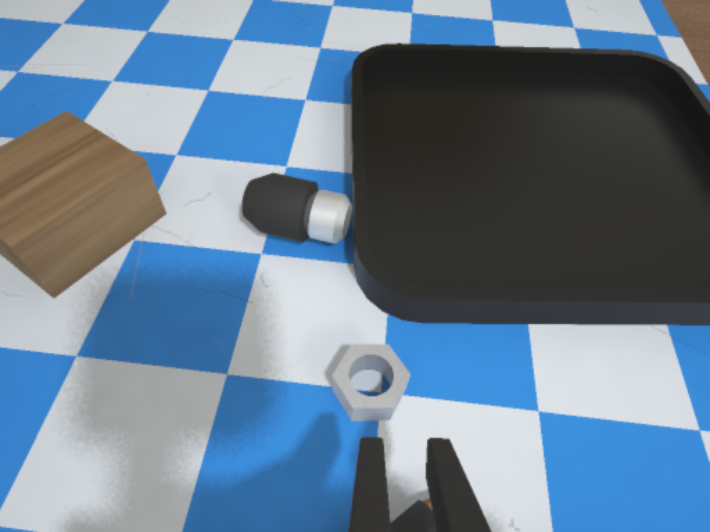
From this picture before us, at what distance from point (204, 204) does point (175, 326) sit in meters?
0.054

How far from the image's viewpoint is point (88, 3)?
28.0 cm

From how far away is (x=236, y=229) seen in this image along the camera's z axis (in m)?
0.184

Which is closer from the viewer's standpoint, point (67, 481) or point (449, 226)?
point (67, 481)

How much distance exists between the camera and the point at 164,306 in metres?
0.162

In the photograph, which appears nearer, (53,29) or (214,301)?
(214,301)

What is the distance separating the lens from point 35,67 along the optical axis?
241 millimetres

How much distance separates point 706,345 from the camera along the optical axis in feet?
0.529

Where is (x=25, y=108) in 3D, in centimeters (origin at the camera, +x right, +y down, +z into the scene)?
(-14.7, -7.0, 22.1)

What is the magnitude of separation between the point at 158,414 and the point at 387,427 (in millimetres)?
65

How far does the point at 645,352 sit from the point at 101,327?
0.570ft

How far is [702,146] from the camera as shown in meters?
0.218

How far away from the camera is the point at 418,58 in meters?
0.242

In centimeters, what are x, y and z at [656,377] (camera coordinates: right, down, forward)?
(9.4, 3.5, 15.4)

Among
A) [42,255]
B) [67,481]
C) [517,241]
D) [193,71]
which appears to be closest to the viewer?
[67,481]

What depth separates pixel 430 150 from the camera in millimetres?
210

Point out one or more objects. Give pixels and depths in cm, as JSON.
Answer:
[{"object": "plug", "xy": [296, 208], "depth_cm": 16.5}, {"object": "nut", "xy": [369, 362], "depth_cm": 14.8}, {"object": "block", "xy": [71, 201], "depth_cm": 15.3}, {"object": "tray", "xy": [530, 186], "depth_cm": 19.9}]

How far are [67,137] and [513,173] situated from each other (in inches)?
6.59
